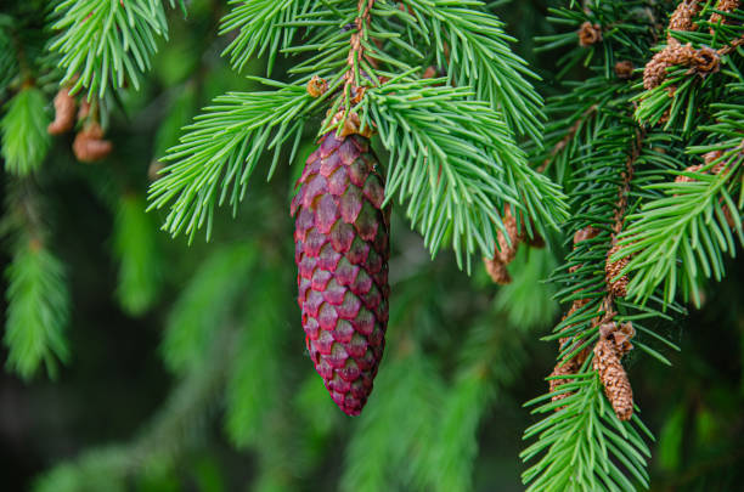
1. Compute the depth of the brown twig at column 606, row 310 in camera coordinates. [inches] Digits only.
11.1
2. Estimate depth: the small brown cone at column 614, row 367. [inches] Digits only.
10.6
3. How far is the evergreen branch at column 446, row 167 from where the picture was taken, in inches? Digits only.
10.2
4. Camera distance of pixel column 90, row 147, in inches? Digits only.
15.6
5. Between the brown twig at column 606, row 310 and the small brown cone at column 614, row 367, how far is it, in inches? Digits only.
0.9
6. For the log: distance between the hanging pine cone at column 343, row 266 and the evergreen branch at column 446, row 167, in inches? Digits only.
2.0
